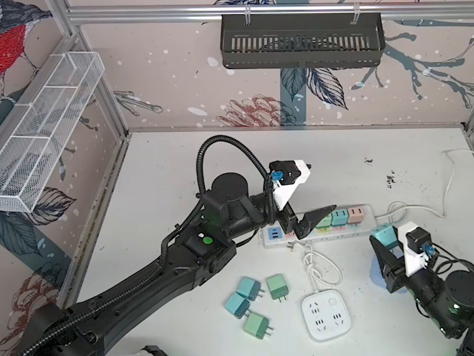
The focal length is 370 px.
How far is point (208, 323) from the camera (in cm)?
83.2
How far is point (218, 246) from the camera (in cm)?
58.5
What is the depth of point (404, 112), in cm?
122.9
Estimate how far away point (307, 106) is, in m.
1.229
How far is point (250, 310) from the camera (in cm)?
84.9
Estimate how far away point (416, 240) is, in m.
0.583
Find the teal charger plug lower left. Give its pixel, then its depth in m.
(238, 305), 0.838 m
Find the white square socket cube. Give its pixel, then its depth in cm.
(326, 313), 82.4 cm
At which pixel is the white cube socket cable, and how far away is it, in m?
(320, 267), 0.923 m
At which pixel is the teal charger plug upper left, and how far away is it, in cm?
(249, 288), 86.5 cm
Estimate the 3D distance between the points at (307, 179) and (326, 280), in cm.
40.1
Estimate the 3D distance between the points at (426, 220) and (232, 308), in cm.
56.4
